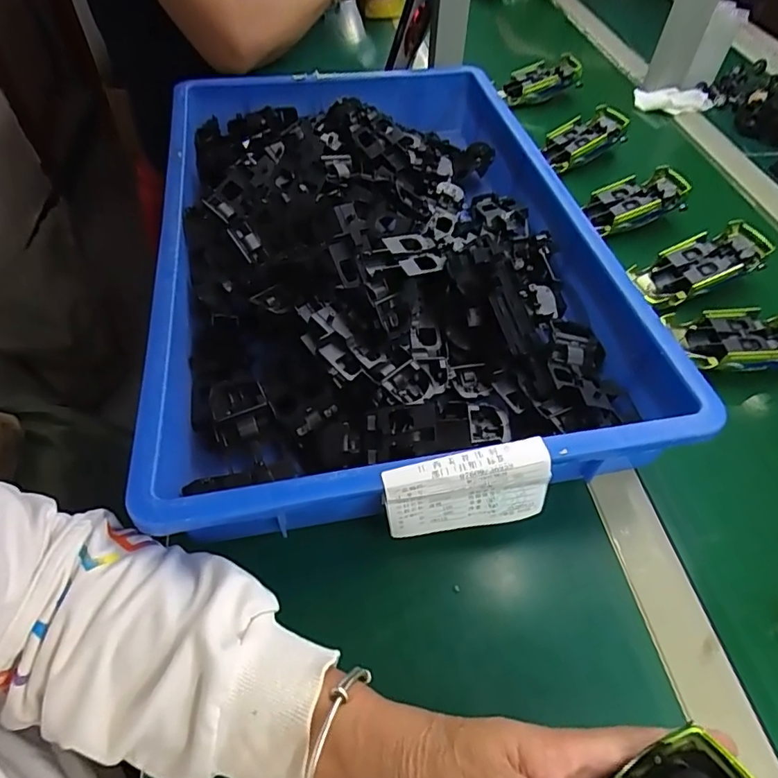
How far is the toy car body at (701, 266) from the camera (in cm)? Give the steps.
Edges: (639, 290), (763, 235)
True size ≈ 13.6 cm
Size in pixels = √((763 − 639)² + (290 − 235)²) = 136 px
Focal length ≈ 520 px
Depth = focal length × true size / size in pixels = 520 × 13.6 / 136 = 52.0 cm
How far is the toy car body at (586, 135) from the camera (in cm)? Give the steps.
Edges: (546, 161), (627, 116)
True size ≈ 12.1 cm
Size in pixels = √((627 − 546)² + (161 − 116)²) = 93 px
Depth = focal length × true size / size in pixels = 520 × 12.1 / 93 = 67.7 cm
